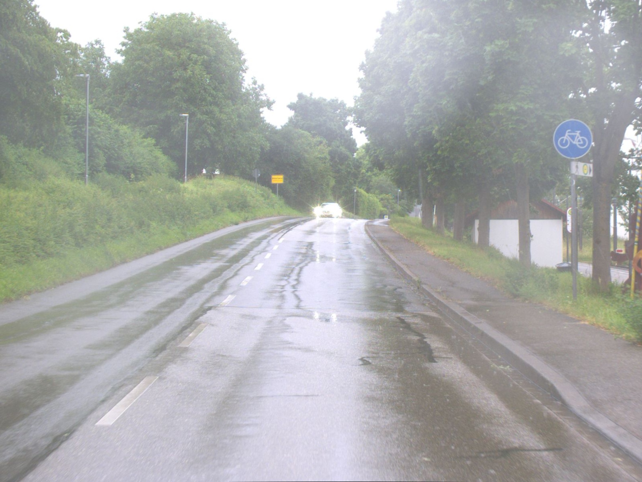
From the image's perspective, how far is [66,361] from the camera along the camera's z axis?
566 inches

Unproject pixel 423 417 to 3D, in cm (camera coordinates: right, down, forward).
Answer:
(79, 135, 1059)

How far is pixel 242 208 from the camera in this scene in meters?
77.7

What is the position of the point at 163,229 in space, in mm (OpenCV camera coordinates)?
(-5361, -391, 46864)

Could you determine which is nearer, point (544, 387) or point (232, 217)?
point (544, 387)

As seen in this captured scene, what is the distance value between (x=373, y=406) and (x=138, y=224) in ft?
108

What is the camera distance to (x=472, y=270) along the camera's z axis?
33212 mm

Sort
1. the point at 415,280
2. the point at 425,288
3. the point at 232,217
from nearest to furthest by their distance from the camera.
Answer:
1. the point at 425,288
2. the point at 415,280
3. the point at 232,217

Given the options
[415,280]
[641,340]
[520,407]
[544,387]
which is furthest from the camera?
[415,280]

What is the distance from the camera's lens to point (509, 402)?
454 inches

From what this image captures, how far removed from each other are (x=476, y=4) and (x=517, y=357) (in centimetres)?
1118

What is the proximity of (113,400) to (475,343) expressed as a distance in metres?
6.31

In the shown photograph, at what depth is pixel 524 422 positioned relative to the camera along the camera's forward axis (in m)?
10.4

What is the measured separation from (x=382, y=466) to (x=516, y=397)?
3781 mm

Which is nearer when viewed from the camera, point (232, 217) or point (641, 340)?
point (641, 340)

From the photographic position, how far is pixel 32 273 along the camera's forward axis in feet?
83.4

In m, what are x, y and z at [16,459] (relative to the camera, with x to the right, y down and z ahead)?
(-1.92, 1.36, 8.69)

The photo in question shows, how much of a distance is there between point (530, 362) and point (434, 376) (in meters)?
1.08

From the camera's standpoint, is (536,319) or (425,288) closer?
(536,319)

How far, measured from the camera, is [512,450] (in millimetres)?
9054

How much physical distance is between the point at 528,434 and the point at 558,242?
226 feet

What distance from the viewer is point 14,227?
2810 centimetres

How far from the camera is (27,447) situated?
913cm
